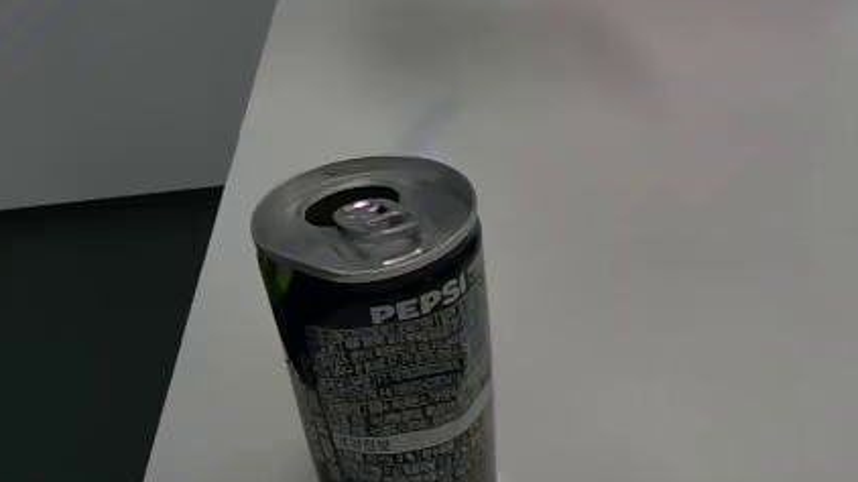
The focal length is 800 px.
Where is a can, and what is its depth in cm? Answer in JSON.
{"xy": [381, 356], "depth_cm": 17.7}
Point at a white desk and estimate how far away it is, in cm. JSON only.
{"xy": [671, 98], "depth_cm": 45.1}
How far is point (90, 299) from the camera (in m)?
1.603
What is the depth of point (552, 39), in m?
0.526
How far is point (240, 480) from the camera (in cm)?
25.1
